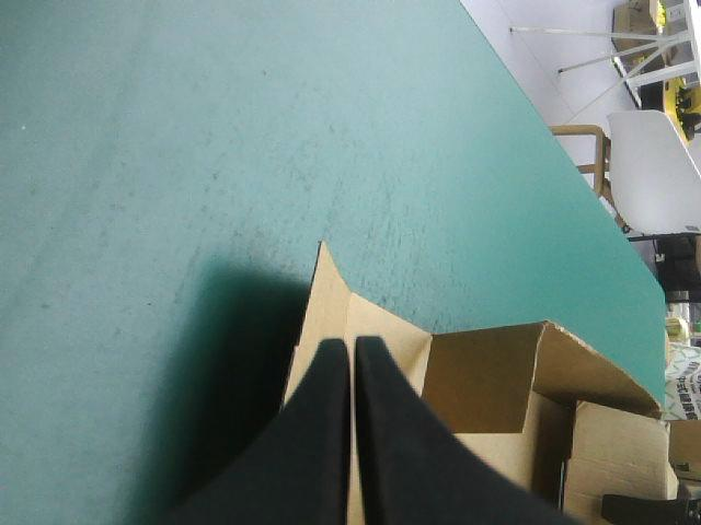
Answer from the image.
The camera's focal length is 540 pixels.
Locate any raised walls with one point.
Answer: (493, 377)
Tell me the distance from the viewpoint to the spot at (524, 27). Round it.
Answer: Approximately 250 centimetres
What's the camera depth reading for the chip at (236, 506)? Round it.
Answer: Not in view
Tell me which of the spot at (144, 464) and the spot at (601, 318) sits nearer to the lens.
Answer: The spot at (144, 464)
